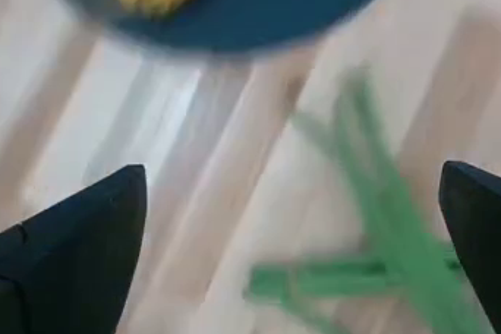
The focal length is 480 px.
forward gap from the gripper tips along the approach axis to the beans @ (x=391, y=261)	0.186m
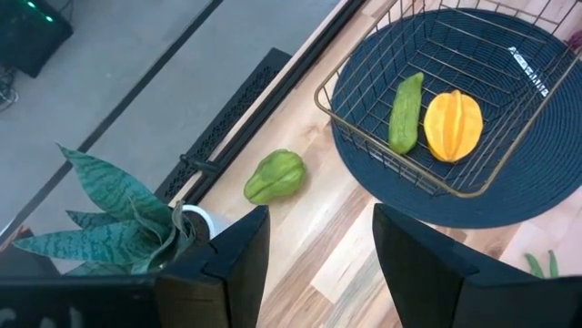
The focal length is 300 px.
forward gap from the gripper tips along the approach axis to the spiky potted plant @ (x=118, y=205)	0.196m
